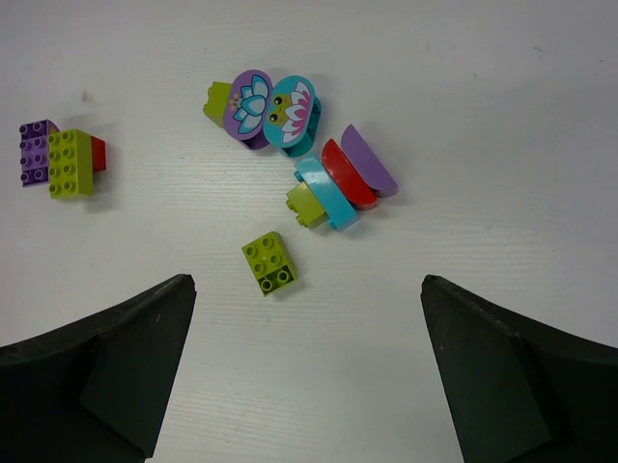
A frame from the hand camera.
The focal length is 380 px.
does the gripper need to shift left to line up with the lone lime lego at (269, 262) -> yes
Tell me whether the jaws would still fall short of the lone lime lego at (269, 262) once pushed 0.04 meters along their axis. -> yes
